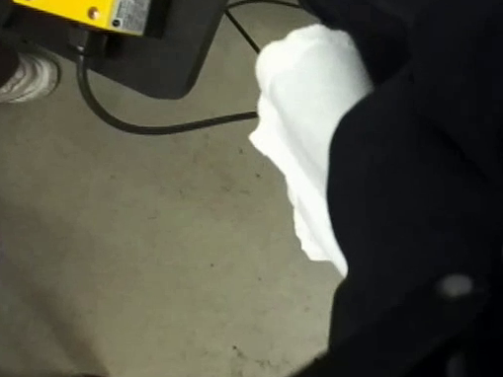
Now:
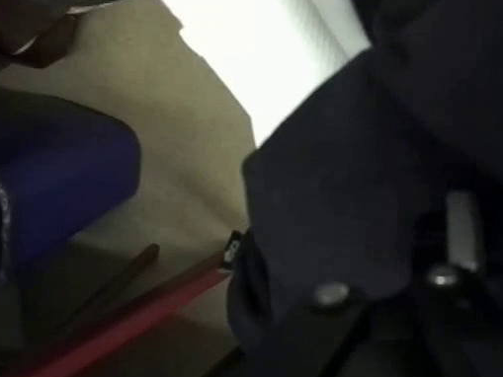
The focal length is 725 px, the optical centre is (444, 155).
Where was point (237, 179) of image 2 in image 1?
[99, 305]
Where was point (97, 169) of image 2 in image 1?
out of view
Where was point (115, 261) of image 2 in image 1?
out of view
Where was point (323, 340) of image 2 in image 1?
on the gripper
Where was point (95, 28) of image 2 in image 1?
out of view
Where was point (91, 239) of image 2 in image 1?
out of view
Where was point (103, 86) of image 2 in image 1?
out of view
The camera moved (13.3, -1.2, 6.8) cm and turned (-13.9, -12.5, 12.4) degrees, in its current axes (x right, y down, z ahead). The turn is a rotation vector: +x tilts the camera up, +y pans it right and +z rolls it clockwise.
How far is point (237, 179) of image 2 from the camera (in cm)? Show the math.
Match in image 1: (99, 305)
Lens distortion: small
With the camera's turn undone = (99, 305) rotated by (13.9, 12.5, -12.4) degrees = (301, 171)
Parallax in x = 301 - 237 = 64 px
Pixels from centre = 301 - 444 = -143 px
Depth = (focal length * move right - pixels from centre * move ahead) / parallax = (725 * 13.3 - (-143) * 6.8) / 64 = (9642.5 - (-972.4)) / 64 = 10614.9 / 64 = 165.9 cm
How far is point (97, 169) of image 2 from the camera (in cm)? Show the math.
Match in image 1: out of view, so can't triangulate
Depth by eye ≈ 153.3 cm
